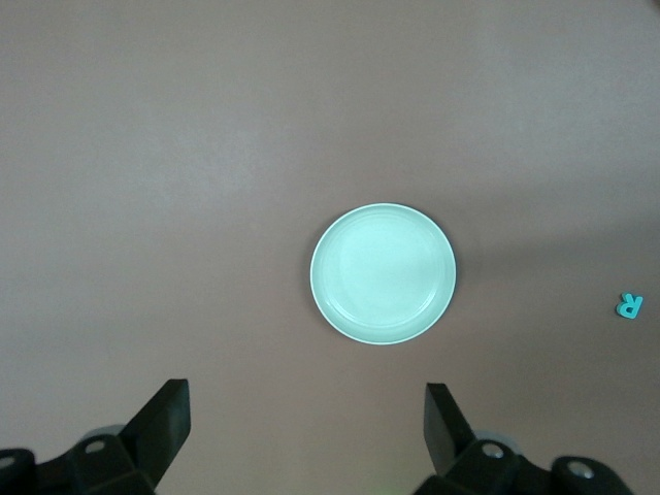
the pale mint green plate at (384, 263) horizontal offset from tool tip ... right 8.2 centimetres
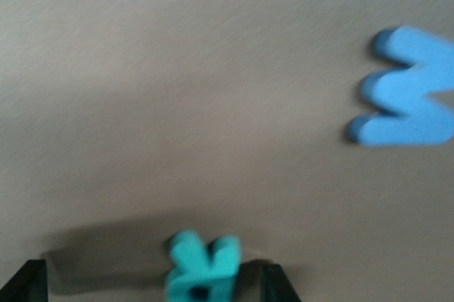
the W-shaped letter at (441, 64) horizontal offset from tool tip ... right 9.4 centimetres
